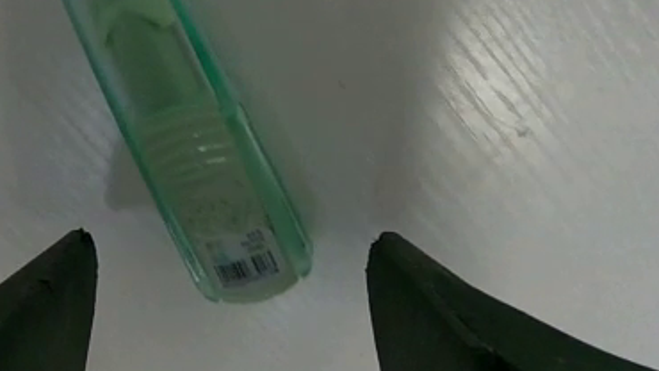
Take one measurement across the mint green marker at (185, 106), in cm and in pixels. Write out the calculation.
True size ≈ 2.3 cm
Endpoints: (125, 137), (229, 85)
Size in pixels = √((229 − 125)² + (137 − 85)²) = 116 px
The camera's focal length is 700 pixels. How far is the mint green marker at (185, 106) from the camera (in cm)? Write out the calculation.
Depth = focal length × true size ÷ size in pixels = 700 × 2.3 ÷ 116 = 13.9 cm
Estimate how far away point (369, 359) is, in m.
0.172
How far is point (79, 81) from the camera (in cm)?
14.7
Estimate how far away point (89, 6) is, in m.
0.132
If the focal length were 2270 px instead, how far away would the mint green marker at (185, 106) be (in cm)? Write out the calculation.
Depth = focal length × true size ÷ size in pixels = 2270 × 2.3 ÷ 116 = 45.0 cm
